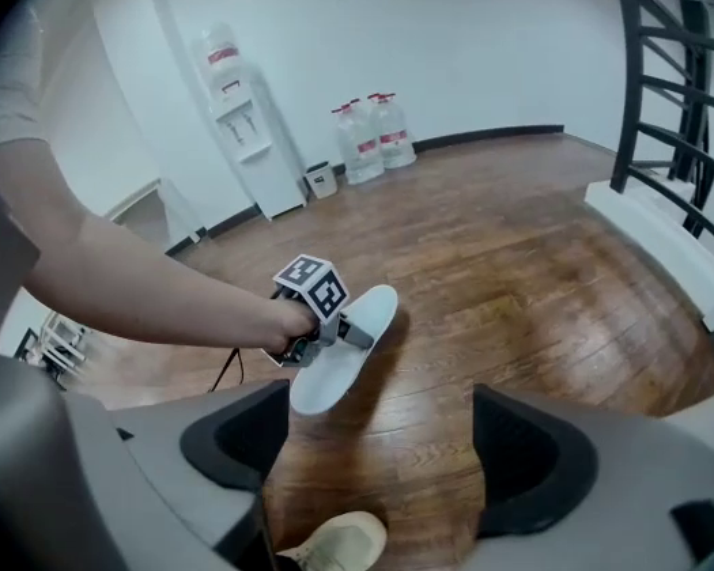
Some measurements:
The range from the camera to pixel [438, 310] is twenty inches.
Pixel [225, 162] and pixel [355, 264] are sixty-one inches apart.
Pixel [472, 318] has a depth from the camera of eighteen inches.
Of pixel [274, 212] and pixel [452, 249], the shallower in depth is pixel [452, 249].
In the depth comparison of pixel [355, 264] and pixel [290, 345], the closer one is pixel [290, 345].
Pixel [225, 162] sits fifty-five inches from the camera.
